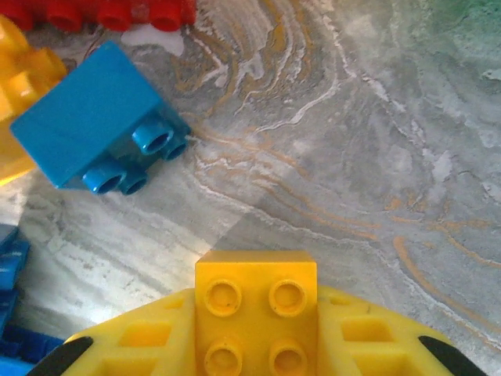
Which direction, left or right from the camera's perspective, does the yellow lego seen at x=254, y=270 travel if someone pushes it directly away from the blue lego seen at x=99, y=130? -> right
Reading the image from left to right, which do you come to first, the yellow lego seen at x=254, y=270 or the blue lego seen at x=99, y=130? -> the blue lego
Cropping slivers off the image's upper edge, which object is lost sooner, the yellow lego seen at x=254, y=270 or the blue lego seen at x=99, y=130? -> the blue lego
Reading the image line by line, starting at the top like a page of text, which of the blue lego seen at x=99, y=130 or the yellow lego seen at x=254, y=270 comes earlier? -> the blue lego
